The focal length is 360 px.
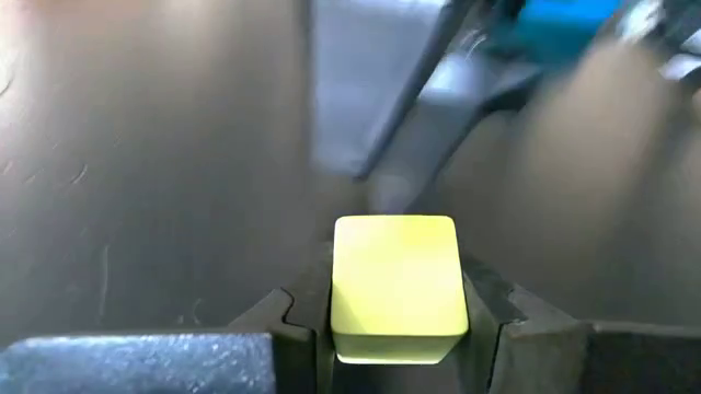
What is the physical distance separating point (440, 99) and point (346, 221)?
2.44 inches

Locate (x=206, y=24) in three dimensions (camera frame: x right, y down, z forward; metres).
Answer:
(-0.110, -0.131, 0.263)

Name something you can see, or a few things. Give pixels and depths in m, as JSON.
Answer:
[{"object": "small yellow wooden cube", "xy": [397, 287], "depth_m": 0.084}]

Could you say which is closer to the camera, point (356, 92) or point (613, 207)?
point (356, 92)

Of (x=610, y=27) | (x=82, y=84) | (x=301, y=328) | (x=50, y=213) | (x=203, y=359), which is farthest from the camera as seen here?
(x=610, y=27)

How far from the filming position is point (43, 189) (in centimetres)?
16.1

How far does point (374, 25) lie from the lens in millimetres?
70

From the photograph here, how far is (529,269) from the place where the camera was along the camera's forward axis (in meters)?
0.17

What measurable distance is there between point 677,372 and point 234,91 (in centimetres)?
23.1

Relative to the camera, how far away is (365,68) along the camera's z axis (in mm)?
73

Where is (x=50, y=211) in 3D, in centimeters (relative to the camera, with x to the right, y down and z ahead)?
(-13.3, 0.5, 15.5)

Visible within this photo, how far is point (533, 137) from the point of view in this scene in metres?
0.24

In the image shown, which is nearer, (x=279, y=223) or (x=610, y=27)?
(x=279, y=223)

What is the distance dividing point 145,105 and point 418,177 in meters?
0.17

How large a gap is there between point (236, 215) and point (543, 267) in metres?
0.15

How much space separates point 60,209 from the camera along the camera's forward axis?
15.6 cm

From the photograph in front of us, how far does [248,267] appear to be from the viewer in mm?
153

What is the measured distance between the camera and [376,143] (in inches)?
3.04
